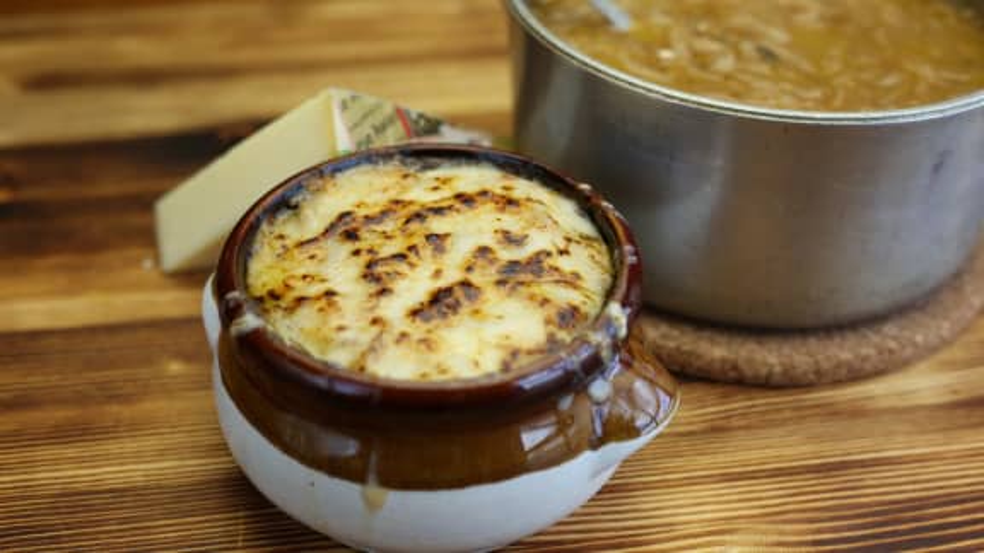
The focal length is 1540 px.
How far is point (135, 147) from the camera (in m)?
0.625
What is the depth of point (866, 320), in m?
0.520
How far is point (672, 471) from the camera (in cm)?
47.4
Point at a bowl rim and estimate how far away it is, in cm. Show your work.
Location: (433, 393)
Edges: (217, 304), (638, 294)
Apparent span = √((638 - 217)² + (304 - 294)²) = 421 px
Physical span ≈ 10.8 cm
Depth = focal length · physical span / apparent span = 1540 · 10.8 / 421 = 39.5 cm
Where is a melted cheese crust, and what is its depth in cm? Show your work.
Location: (429, 272)
Edges: (248, 268), (610, 272)
Apparent span = √((610 - 248)² + (272 - 268)²) = 362 px
Physical span ≈ 10.0 cm
Depth = focal length · physical span / apparent span = 1540 · 10.0 / 362 = 42.5 cm
